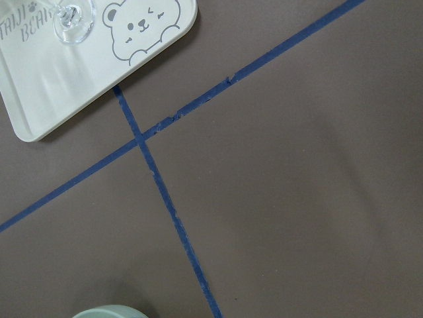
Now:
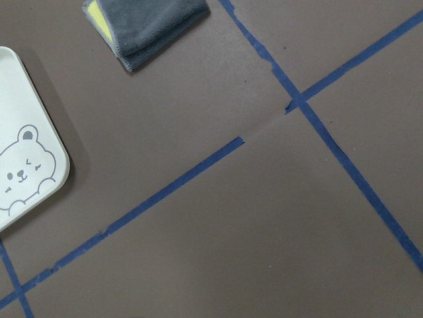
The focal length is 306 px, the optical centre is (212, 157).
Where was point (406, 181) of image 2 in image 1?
out of view
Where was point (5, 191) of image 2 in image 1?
[126, 42]
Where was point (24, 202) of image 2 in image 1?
[146, 51]
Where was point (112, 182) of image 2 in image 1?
[243, 27]
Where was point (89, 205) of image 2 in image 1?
[216, 51]
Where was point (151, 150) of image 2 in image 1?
out of view
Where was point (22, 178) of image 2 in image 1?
[144, 27]
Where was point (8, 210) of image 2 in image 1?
[128, 60]
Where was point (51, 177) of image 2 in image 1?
[175, 24]
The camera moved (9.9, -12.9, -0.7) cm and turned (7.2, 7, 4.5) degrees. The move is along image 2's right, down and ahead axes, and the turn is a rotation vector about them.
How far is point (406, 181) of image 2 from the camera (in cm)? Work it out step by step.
In image 1: out of view, so can't triangulate
Estimated depth ≈ 28.8 cm
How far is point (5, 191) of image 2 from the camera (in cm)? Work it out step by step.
In image 1: (126, 42)
Lens distortion: small
Corrected for the turn = (126, 42) rotated by (-7.2, -7, -4.5) degrees = (81, 89)
Shift in y = 89 - 191 = -102 px
Pixels from centre = 89 - 157 = -68 px
Depth = (focal length · move down - pixels from centre · move ahead) / shift = (306 · (-12.9) - (-68) · (-0.7)) / (-102) = (-3947.4 - 47.6) / (-102) = -3995 / (-102) = 39.2 cm
